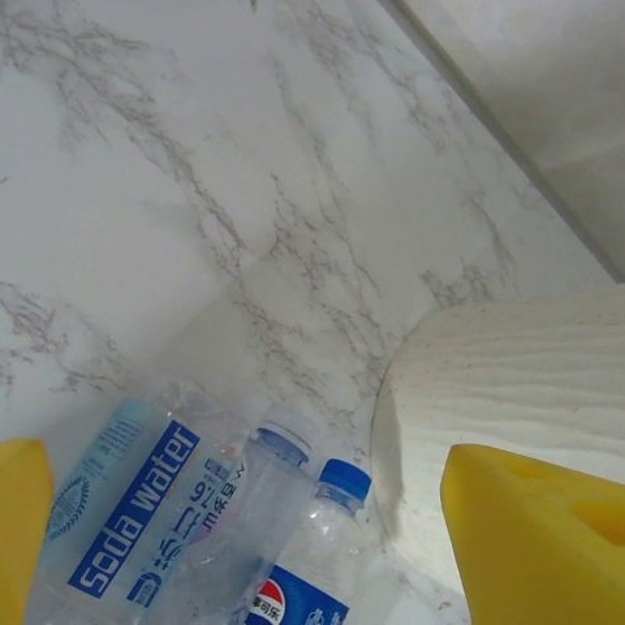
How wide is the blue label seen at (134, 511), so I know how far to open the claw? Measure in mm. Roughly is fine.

15 millimetres

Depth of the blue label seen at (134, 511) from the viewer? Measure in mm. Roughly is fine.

212 millimetres

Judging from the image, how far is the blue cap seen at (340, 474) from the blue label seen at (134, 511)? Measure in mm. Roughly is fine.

140 millimetres

